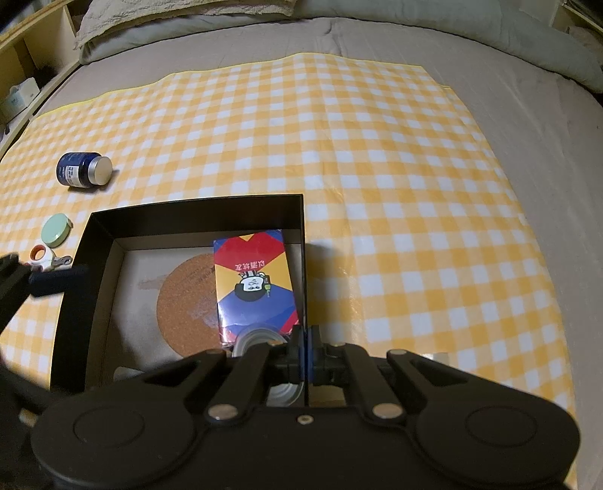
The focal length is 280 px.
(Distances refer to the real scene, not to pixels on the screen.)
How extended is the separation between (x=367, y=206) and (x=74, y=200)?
0.401 meters

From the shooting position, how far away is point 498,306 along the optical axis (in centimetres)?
22.4

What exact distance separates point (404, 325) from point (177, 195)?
271mm

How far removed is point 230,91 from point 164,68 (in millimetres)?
270

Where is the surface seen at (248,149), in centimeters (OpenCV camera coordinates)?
(-7.2, -13.5, 31.6)

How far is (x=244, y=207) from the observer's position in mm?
209

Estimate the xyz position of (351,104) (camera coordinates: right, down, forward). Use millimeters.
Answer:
(62, -222, 352)

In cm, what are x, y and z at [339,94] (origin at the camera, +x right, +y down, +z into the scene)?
(4.8, -24.7, 36.2)

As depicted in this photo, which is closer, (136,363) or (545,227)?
(136,363)

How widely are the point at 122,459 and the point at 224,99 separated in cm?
45.9

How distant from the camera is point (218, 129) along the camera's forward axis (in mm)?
340

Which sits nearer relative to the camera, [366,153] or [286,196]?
[286,196]

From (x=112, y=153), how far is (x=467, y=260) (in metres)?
0.503

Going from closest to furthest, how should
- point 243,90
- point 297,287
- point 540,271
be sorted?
point 297,287, point 540,271, point 243,90

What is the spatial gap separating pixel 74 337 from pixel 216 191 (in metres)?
0.207

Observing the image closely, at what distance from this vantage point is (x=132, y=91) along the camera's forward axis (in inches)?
16.27

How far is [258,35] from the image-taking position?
20.47 inches

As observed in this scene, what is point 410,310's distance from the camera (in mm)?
226

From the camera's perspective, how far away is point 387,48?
18.87 inches

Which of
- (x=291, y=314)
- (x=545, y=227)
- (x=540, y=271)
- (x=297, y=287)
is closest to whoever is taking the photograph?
(x=291, y=314)

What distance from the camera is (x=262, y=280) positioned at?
0.209 m

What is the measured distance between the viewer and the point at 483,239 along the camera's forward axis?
257 millimetres

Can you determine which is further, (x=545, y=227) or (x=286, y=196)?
(x=545, y=227)
